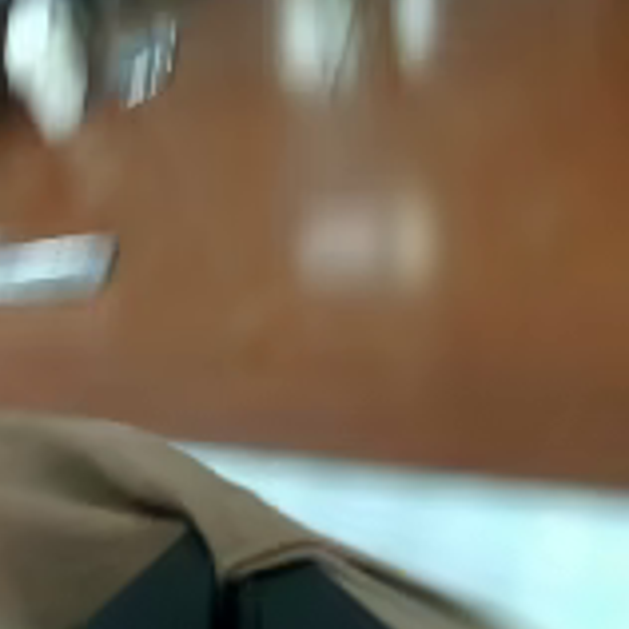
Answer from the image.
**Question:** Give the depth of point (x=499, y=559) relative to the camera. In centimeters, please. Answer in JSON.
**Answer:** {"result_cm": 70.3}

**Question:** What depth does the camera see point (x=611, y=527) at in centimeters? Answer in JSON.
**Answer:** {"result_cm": 69.9}

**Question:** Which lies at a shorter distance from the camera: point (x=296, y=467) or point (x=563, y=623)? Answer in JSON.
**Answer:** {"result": "point (x=563, y=623)"}

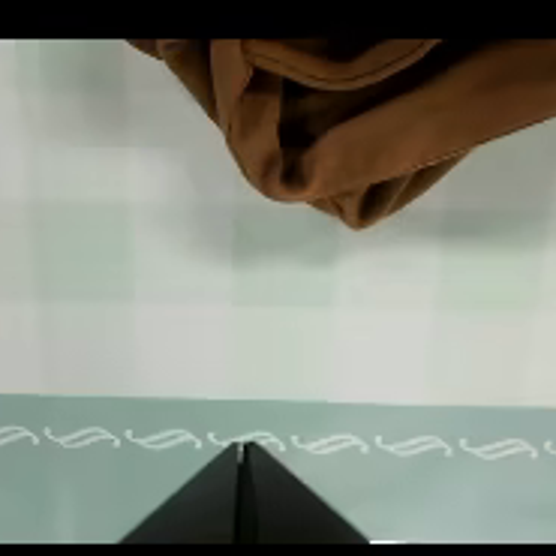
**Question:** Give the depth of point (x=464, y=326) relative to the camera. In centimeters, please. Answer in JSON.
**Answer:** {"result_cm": 28.8}

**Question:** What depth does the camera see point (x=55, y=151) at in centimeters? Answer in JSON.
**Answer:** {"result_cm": 26.3}

